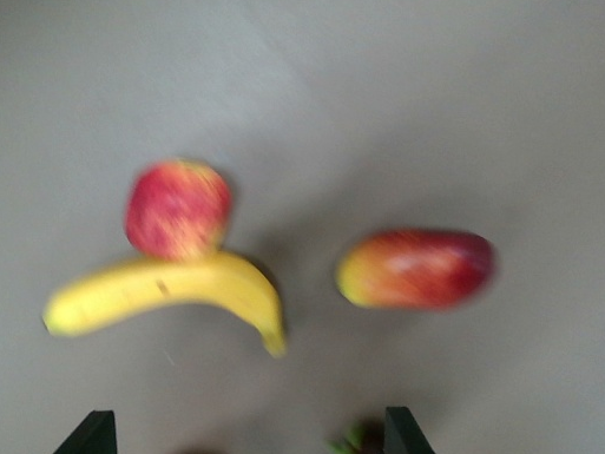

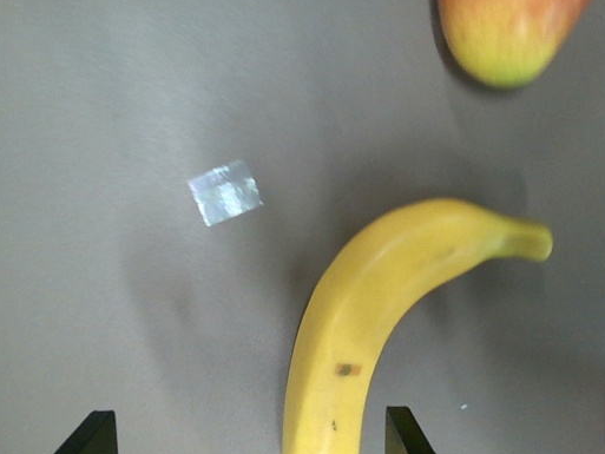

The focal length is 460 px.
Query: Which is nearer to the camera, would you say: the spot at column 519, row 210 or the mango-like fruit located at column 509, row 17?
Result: the mango-like fruit located at column 509, row 17
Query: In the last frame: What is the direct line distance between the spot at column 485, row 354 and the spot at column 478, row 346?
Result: about 0.6 cm
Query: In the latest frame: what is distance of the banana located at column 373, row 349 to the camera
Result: about 19.5 cm
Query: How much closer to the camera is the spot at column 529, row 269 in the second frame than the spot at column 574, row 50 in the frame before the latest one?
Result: 13.9 cm
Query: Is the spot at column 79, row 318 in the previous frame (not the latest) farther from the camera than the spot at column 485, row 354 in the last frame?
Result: yes
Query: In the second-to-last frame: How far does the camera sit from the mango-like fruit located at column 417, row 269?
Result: about 34.0 cm
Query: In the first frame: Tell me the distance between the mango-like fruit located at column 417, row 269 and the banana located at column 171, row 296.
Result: about 18.6 cm
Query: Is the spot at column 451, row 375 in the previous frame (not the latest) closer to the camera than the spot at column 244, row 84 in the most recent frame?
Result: no
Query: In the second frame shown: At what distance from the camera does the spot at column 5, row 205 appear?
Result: about 21.7 cm
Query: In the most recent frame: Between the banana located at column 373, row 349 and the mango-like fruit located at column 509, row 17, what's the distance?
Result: about 14.1 cm
